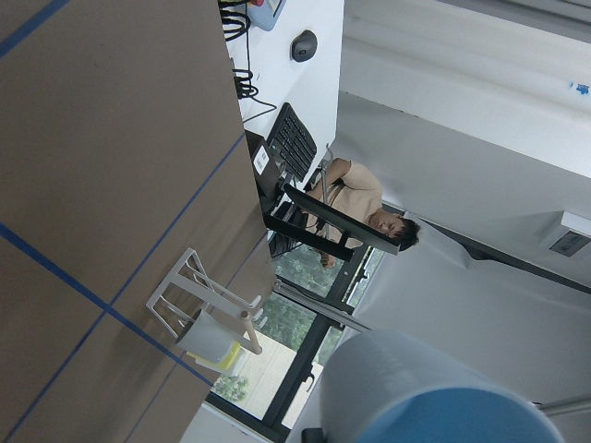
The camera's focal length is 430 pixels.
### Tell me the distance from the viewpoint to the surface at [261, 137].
The camera is 99.9 centimeters from the surface at [261, 137].

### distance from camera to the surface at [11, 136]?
40.0 centimeters or so.

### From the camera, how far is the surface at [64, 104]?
That's 43.8 centimeters.

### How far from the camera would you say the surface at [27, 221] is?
Around 45.5 centimeters.

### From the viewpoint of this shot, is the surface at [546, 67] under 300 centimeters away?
yes

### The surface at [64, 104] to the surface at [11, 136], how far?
Looks like 6.2 centimeters.

